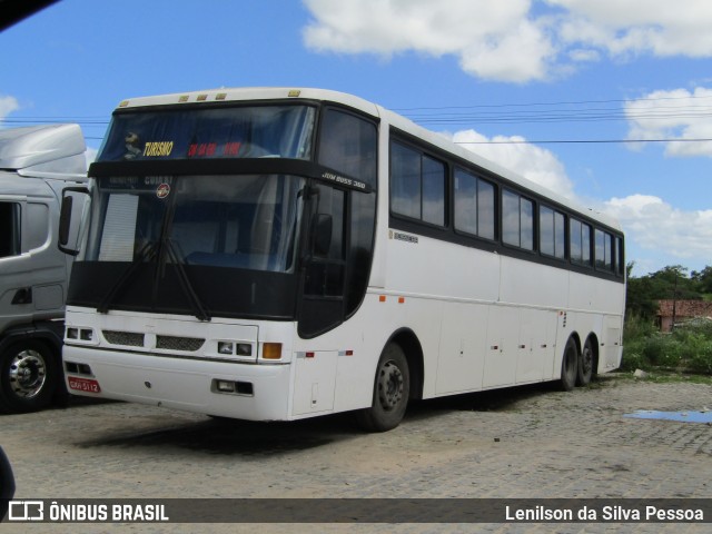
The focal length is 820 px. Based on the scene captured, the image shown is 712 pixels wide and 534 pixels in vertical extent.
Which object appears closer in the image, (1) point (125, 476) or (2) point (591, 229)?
(1) point (125, 476)

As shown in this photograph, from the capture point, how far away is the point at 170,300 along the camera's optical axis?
7.91 m

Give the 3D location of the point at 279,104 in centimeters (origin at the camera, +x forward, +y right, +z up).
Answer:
(820, -76, 162)

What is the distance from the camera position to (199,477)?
23.3 ft

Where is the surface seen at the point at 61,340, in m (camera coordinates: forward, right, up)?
(11.04, -3.95, -0.99)

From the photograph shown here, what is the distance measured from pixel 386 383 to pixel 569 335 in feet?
26.0

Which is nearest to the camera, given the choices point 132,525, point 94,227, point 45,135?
point 132,525

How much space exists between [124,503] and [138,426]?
4.09 meters

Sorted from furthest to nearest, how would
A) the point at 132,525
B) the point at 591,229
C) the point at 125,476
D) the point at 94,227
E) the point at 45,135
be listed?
the point at 591,229, the point at 45,135, the point at 94,227, the point at 125,476, the point at 132,525

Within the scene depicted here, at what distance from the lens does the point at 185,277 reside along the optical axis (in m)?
7.83

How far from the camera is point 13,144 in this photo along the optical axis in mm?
11422

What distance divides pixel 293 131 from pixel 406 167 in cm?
229

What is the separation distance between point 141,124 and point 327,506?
15.4 feet

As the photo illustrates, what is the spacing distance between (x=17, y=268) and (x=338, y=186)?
481cm

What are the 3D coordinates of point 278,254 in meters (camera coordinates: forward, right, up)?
(7.72, -0.73, 0.12)

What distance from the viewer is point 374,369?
9.10m

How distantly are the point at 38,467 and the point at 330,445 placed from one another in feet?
9.78

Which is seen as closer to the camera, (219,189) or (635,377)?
(219,189)

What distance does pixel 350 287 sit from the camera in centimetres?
870

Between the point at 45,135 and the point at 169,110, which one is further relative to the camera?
the point at 45,135

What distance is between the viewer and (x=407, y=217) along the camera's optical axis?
991 cm

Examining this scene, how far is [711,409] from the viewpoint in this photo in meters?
14.2

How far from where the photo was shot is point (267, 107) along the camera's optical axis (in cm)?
821
